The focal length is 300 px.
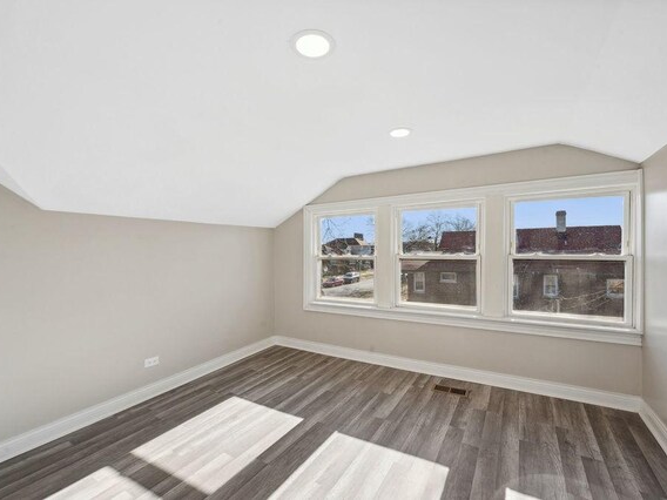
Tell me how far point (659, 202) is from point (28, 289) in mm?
4890

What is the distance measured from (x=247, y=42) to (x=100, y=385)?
3064 mm

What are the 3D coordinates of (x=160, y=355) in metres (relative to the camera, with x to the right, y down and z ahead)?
(-1.81, 1.10, 3.23)

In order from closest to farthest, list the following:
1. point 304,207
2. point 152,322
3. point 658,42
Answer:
point 658,42
point 152,322
point 304,207

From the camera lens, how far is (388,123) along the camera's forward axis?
2437mm

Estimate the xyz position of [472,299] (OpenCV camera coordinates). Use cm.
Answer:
(158, 57, 339)

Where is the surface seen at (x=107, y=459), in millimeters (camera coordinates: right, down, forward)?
(-1594, 1483, 2190)

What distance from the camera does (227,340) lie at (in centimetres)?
396

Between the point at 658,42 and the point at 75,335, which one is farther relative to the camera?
the point at 75,335

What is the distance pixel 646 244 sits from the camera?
8.24 ft

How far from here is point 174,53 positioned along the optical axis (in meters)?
1.52

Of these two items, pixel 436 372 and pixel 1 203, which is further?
pixel 436 372

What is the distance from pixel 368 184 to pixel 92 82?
2884 millimetres

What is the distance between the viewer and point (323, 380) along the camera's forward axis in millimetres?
3415

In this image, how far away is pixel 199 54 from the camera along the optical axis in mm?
1547

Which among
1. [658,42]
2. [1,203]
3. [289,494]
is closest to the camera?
[658,42]

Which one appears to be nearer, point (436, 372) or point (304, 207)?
point (436, 372)

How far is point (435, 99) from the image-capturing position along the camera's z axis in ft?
6.72

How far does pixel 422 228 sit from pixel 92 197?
3276 millimetres

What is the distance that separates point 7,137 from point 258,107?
4.65ft

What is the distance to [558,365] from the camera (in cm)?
288

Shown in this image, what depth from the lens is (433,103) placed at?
2113mm

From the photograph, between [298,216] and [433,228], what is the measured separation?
6.32 ft
